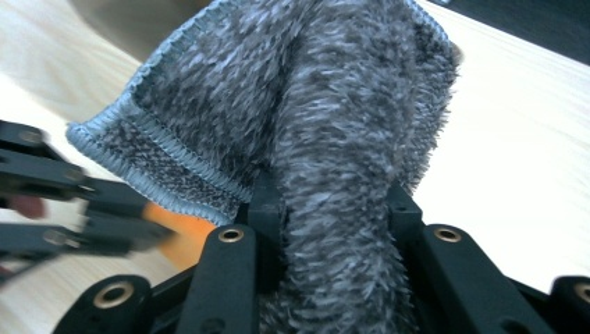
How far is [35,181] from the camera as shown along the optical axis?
130 millimetres

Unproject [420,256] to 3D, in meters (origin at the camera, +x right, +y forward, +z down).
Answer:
(0.029, 0.069, 0.021)

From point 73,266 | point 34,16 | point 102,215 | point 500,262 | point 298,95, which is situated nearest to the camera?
point 298,95

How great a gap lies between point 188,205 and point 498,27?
0.438 metres

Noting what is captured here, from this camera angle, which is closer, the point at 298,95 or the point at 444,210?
the point at 298,95

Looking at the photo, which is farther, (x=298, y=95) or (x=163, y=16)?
(x=163, y=16)

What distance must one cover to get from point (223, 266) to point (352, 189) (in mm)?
35

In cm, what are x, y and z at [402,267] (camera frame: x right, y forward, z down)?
(2.6, 7.2, 2.4)

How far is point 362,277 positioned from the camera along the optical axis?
6.7cm

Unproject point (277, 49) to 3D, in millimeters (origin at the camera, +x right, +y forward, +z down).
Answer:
(-5, 89, -34)

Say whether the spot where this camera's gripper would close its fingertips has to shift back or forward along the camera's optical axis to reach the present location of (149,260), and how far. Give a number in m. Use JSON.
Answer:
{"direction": "forward", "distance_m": 0.096}

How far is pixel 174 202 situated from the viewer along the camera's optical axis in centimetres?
9.2

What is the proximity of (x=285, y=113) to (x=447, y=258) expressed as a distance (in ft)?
0.171

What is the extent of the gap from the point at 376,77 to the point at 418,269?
50 mm

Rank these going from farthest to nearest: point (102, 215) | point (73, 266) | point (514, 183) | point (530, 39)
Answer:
1. point (530, 39)
2. point (514, 183)
3. point (73, 266)
4. point (102, 215)

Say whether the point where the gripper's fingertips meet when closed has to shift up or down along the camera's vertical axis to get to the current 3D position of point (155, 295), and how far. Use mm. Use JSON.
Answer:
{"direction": "down", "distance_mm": 20}

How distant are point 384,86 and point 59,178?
0.142 meters

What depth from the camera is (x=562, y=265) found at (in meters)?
0.227

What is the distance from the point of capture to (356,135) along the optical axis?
78 millimetres

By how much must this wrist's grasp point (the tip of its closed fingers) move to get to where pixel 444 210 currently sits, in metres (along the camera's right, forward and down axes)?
(0.112, 0.130, 0.029)

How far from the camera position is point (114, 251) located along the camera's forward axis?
0.137m

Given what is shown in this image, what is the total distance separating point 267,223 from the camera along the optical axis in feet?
0.240

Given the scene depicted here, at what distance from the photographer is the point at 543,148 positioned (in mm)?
281

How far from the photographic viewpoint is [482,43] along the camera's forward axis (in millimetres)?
350

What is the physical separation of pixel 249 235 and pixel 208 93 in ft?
0.142

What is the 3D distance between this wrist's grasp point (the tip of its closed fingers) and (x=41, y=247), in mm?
113
